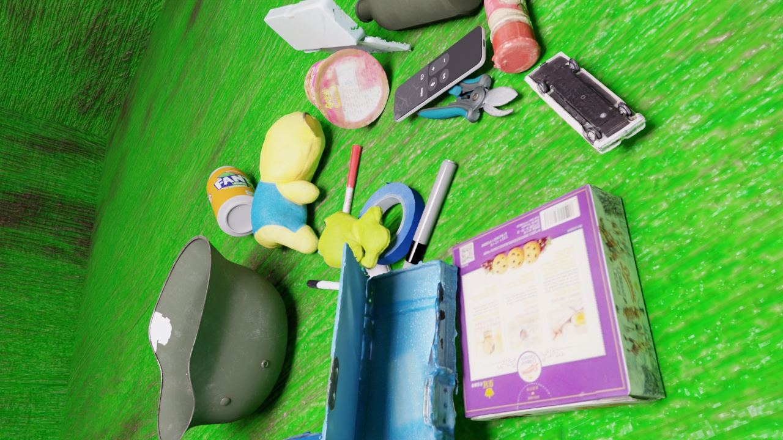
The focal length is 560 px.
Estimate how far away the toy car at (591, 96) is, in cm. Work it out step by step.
Edges: (544, 62), (628, 138)
Actual size across the view ≈ 8.8 cm
Size in the image = √((628 − 544)² + (138 − 62)²) = 113 px
Distance from the camera = focal length × actual size / size in the image = 560 × 8.8 / 113 = 43.6 cm
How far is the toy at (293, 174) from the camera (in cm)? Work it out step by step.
Edges: (294, 111), (284, 246)
Actual size across the view ≈ 19.6 cm
Size in the image = √((294 − 284)² + (246 − 111)²) = 135 px
Distance from the camera = focal length × actual size / size in the image = 560 × 19.6 / 135 = 81.3 cm
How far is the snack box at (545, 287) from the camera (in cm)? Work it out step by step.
Edges: (575, 189), (599, 406)
Actual size across the view ≈ 16.5 cm
Size in the image = √((599 − 575)² + (406 − 189)²) = 218 px
Distance from the camera = focal length × actual size / size in the image = 560 × 16.5 / 218 = 42.4 cm
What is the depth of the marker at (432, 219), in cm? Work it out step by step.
Edges: (450, 160), (410, 266)
Actual size across the view ≈ 11.7 cm
Size in the image = √((450 − 410)² + (266 − 160)²) = 113 px
Distance from the camera = focal length × actual size / size in the image = 560 × 11.7 / 113 = 58.0 cm
